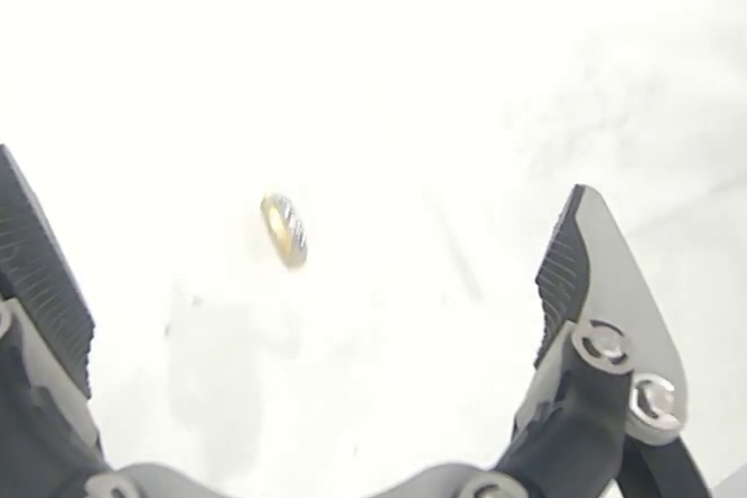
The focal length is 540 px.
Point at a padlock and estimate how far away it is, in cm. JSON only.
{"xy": [283, 226], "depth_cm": 30.8}
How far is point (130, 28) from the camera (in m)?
0.344
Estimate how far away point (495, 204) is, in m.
0.362
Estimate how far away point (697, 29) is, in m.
0.426
